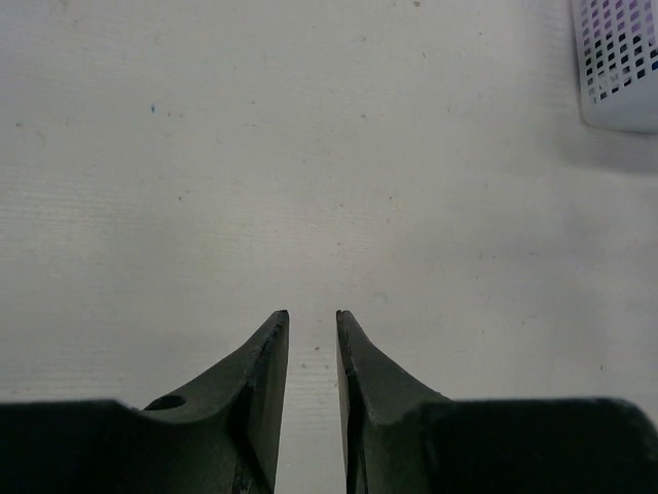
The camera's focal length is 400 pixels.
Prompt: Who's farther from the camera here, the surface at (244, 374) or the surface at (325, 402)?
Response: The surface at (325, 402)

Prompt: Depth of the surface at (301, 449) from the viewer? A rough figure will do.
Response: Around 0.29 m

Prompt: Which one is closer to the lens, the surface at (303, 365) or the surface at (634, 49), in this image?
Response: The surface at (303, 365)

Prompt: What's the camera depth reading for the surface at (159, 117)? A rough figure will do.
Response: Around 0.27 m

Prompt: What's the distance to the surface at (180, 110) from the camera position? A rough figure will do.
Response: Around 0.28 m

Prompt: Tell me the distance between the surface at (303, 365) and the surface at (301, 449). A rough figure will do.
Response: Around 0.06 m

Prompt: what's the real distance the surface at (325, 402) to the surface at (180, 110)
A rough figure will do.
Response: Around 0.23 m

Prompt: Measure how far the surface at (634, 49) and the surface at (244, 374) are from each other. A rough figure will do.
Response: Around 0.44 m

